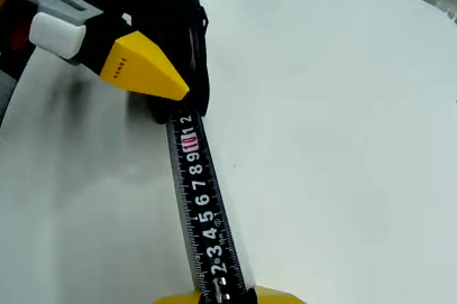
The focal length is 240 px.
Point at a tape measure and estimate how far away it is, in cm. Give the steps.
Pixel: (206, 227)
Opposite edges: (181, 215), (222, 205)
Size in pixels = √((222 - 181)² + (215 - 205)²) = 42 px
Real size ≈ 2.4 cm
Depth = focal length × real size / size in pixels = 240 × 2.4 / 42 = 13.7 cm
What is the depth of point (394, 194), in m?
0.147
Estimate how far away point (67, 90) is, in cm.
19.5
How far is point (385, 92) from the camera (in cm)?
18.9
